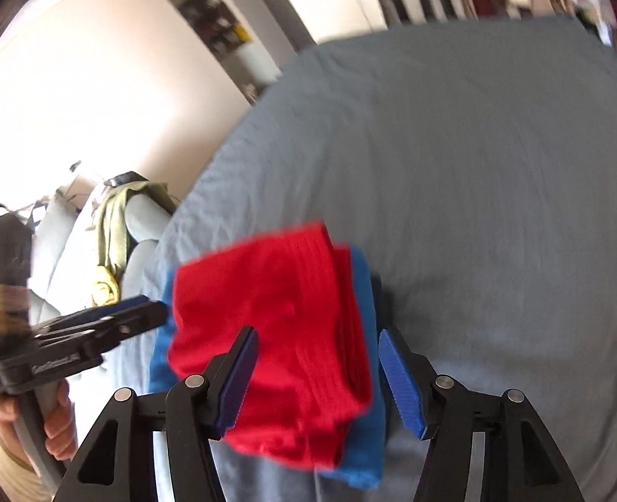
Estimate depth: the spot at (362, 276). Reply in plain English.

Somewhere near 20.0 cm.

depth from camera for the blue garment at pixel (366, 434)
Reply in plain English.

Maybe 13.7 cm.

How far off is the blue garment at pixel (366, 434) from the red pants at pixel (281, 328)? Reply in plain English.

About 9.2 cm, straight-line.

